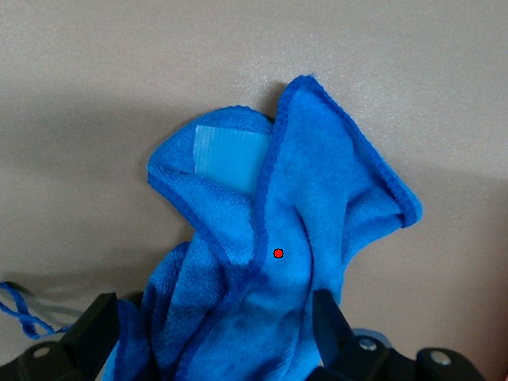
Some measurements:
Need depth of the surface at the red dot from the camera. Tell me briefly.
About 14.2 centimeters from the camera.
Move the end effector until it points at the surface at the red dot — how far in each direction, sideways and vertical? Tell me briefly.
Translate 2.8 centimeters right and 2.9 centimeters up.
